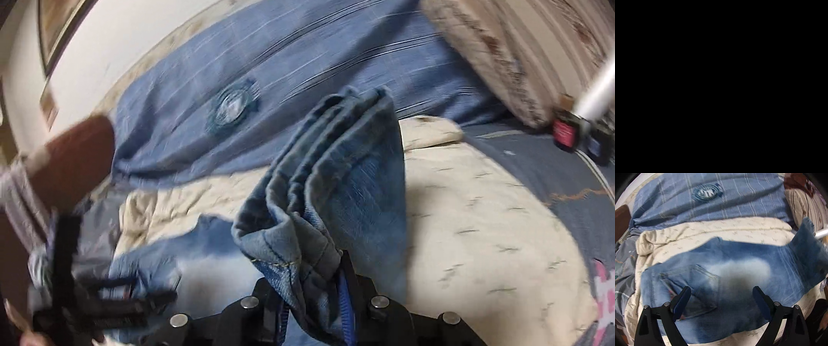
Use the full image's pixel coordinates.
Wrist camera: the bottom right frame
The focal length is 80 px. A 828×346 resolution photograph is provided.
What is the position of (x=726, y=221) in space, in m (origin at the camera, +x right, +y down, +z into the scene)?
(0.027, -0.199, 0.341)

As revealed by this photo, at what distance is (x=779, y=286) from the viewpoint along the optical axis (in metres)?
0.155

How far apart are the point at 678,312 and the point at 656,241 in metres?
0.363

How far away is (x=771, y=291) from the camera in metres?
0.152

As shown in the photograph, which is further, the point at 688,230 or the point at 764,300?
the point at 688,230

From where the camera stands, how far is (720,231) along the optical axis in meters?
0.305

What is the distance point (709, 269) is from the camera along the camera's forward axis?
0.183 meters

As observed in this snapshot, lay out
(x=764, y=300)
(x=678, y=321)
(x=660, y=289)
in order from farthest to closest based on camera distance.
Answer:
1. (x=660, y=289)
2. (x=678, y=321)
3. (x=764, y=300)

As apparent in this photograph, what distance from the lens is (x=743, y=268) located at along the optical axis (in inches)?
7.45

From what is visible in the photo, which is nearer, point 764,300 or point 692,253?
point 764,300

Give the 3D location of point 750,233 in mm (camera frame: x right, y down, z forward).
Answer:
(114, -119, 286)

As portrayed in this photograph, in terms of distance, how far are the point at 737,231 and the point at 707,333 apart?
32.8cm

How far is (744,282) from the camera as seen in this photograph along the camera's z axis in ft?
0.554

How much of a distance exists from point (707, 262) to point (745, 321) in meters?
0.152

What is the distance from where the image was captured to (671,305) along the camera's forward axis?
0.214ft

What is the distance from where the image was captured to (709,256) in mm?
207

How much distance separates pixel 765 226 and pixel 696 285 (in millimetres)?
367
